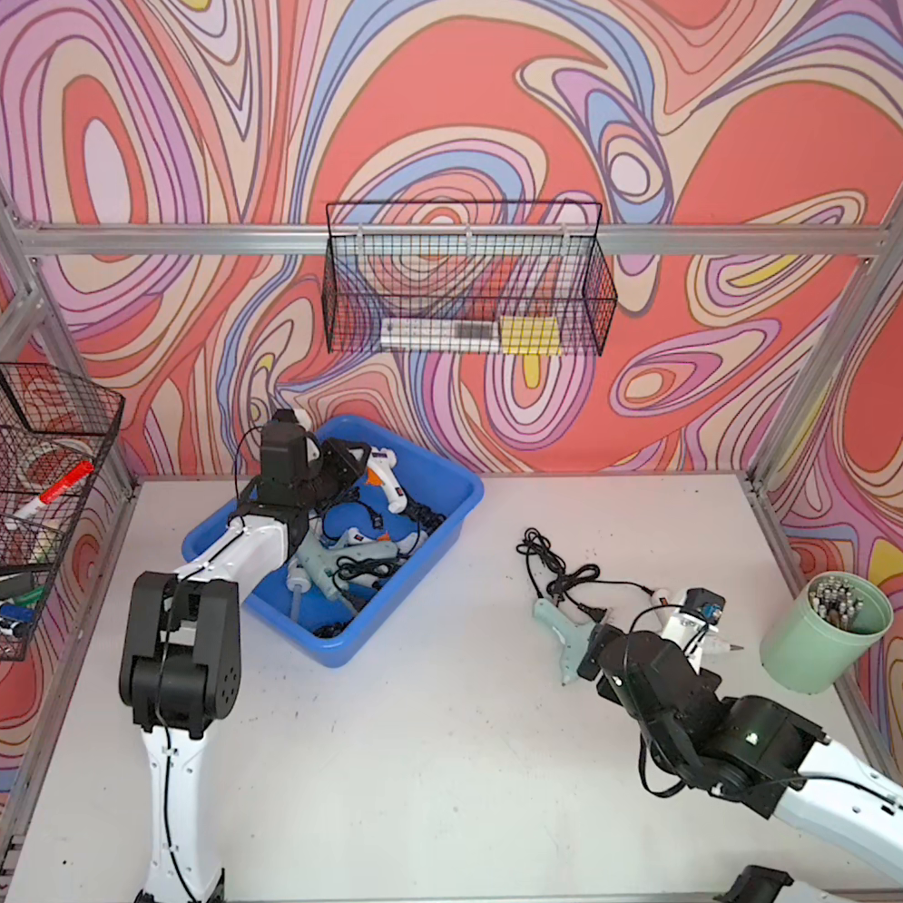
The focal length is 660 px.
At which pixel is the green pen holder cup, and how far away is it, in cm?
(831, 623), 84.7 cm
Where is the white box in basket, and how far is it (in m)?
(455, 335), 0.849 m
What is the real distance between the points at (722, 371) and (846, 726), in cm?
57.7
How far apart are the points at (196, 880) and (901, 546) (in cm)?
97.0
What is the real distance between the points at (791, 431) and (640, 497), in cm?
27.6
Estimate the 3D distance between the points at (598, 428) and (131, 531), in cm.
84.7
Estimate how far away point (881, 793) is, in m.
0.477
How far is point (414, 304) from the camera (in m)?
1.027
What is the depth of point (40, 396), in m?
0.978
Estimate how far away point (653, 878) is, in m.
0.812
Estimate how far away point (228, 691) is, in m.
0.610
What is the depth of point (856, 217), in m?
0.915
